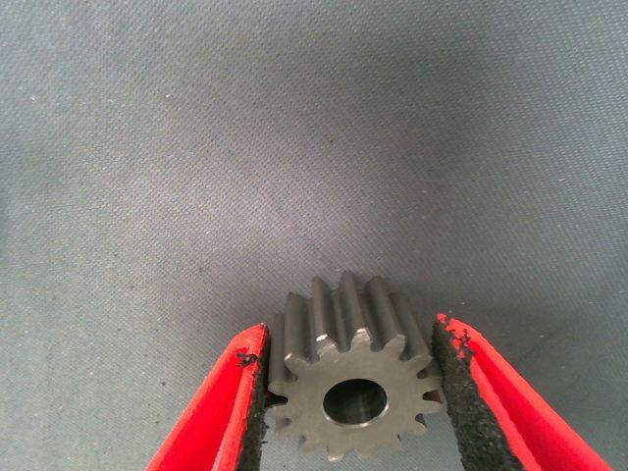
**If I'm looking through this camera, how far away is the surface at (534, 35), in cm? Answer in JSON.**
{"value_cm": 8.3}

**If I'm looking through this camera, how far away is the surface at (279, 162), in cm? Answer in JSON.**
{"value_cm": 9.1}

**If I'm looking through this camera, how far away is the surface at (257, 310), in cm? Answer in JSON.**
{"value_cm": 10.7}

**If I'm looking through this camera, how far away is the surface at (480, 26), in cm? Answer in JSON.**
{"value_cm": 8.1}

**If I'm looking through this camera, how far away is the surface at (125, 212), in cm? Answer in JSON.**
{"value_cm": 9.3}

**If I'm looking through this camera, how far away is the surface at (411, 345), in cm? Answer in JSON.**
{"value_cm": 8.2}

